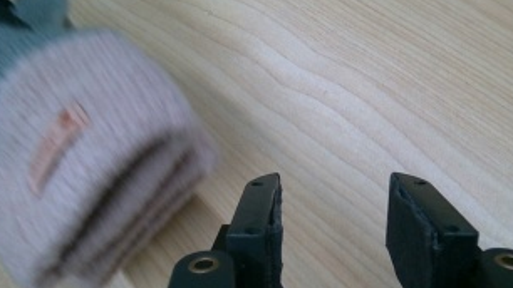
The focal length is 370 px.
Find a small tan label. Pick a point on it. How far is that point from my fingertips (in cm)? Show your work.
Where the fingertips would meet: at (333, 198), depth ≈ 11.2 cm
Small tan label: at (71, 121), depth ≈ 11.3 cm
Ahead = object depth − fingertip depth = 11.3 − 11.2 = 0.1 cm
Right of the fingertips ≈ -8.2 cm
Down from the fingertips ≈ -2.4 cm
Straight-line distance = √(ahead² + right² + down²) = √(0.1² + (-8.2)² + (-2.4)²) = 8.5 cm
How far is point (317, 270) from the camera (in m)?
0.16
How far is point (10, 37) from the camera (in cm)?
12.8
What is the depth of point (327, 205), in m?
0.17
